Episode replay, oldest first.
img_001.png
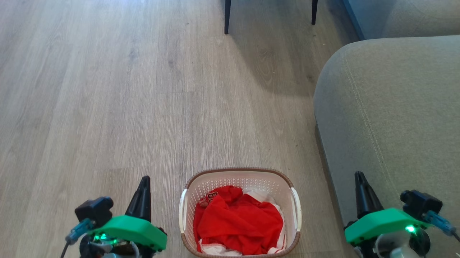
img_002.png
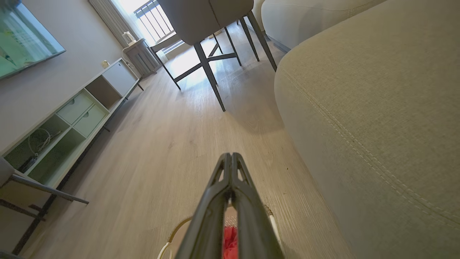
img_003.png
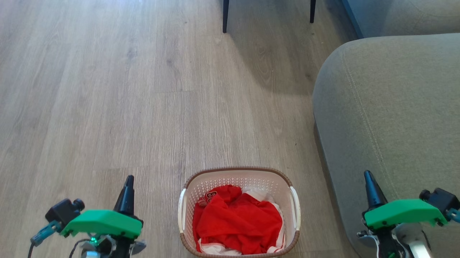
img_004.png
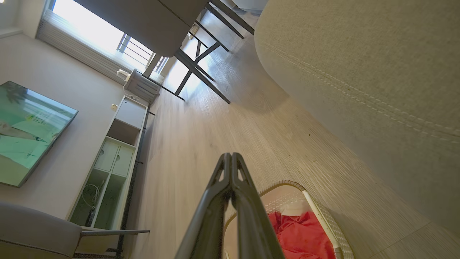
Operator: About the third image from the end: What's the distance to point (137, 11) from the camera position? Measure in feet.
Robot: Depth: 10.2 feet.
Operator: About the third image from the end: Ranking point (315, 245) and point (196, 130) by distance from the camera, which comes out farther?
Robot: Probably point (196, 130).
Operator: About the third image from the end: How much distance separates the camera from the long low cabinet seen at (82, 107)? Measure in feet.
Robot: Estimated at 5.3 feet.
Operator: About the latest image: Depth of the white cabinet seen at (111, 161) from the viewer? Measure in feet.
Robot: Looks like 5.6 feet.
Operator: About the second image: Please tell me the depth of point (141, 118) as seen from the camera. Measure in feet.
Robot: 5.9 feet from the camera.
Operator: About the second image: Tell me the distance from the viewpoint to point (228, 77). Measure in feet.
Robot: Somewhere near 4.8 feet.
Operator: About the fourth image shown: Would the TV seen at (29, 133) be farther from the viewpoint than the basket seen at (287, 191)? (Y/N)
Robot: Y
